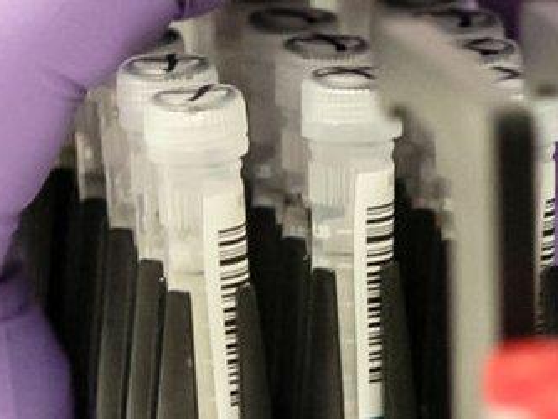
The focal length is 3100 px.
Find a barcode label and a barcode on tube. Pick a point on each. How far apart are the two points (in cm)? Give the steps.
Barcode label: at (547, 215), depth: about 40.6 cm
Barcode on tube: at (228, 300), depth: about 40.3 cm
Offset in the image plane: about 4.3 cm
Depth offset = 40.6 - 40.3 = 0.3 cm
Total distance = sqrt(offset in the image plane^2 + depth offset^2) = sqrt(4.3^2 + 0.3^2) = 4.3 cm
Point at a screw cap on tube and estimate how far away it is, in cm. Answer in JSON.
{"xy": [196, 124], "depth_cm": 39.3}
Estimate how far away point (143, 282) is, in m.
0.411
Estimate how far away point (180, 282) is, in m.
0.403
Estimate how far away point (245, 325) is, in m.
0.406
